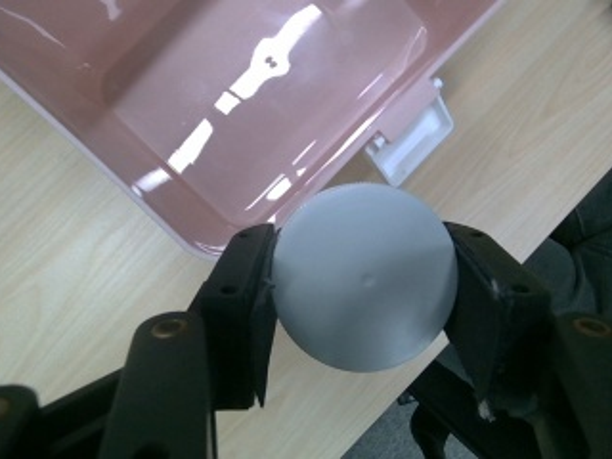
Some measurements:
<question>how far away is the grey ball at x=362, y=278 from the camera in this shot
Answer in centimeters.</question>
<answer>roughly 8.8 centimeters</answer>
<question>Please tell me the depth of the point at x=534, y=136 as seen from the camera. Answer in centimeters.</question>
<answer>roughly 31.8 centimeters</answer>
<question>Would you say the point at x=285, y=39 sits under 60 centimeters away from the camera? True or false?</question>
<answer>true</answer>
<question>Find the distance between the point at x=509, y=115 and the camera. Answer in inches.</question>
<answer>roughly 12.4 inches</answer>
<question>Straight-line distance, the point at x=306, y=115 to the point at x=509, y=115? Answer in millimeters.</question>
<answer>roughly 157 millimeters</answer>
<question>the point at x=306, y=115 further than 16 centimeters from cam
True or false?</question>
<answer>true</answer>
